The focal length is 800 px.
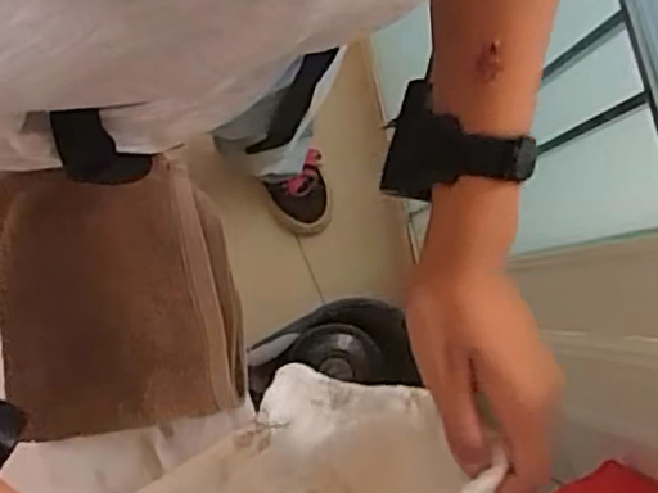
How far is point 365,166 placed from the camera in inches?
55.69

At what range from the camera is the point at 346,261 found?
1391 mm

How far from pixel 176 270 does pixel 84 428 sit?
121mm

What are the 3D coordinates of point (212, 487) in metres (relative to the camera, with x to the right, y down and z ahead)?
(-0.075, 0.149, 0.513)

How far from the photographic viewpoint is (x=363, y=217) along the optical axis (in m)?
1.40

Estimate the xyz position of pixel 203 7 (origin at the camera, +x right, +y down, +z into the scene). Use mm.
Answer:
(-44, -83, 266)

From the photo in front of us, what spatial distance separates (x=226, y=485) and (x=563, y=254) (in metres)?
0.35

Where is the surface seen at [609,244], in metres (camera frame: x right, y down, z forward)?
(0.211, -0.005, 0.644)

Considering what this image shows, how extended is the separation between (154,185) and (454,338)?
0.698ft

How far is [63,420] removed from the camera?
51.9 centimetres

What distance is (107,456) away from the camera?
0.54 meters

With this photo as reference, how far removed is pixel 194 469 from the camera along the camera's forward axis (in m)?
0.52

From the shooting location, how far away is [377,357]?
1.31 meters

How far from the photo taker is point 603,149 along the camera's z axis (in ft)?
2.05

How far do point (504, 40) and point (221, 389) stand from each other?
0.27 m

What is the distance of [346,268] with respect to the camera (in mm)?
1388
